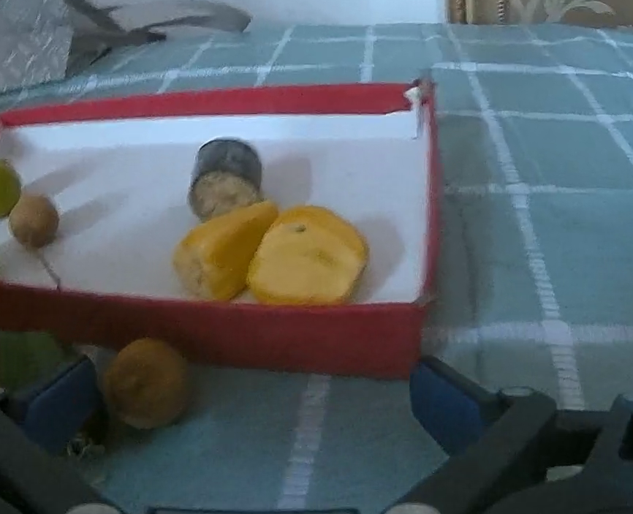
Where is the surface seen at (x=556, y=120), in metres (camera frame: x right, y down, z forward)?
(0.170, -0.092, 0.347)

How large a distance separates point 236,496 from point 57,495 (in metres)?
0.101

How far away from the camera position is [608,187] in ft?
0.901

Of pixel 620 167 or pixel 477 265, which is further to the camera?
pixel 620 167

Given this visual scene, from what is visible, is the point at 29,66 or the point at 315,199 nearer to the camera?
the point at 315,199

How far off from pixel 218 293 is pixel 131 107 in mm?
198

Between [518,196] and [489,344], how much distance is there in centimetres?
11.0

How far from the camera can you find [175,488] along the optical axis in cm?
15.3

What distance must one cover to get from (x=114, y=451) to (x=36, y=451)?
4.16 inches

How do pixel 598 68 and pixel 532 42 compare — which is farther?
pixel 532 42

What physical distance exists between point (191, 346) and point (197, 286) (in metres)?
0.033

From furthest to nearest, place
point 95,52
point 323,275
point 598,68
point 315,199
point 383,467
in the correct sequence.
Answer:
point 95,52 → point 598,68 → point 315,199 → point 323,275 → point 383,467

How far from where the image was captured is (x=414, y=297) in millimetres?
212

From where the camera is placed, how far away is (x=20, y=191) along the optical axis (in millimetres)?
293

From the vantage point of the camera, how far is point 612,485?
0.200ft

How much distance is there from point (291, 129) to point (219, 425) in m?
0.208

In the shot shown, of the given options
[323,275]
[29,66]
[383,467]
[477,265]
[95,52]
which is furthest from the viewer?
[95,52]

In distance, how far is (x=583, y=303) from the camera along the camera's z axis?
8.07 inches

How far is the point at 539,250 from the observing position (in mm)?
235

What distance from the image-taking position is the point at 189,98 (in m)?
0.337

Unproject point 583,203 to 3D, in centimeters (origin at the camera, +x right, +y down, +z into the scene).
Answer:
(14.2, -2.6, 26.3)

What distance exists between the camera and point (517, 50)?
490 mm

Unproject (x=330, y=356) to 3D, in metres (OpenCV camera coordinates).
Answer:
(0.005, 0.033, 0.181)
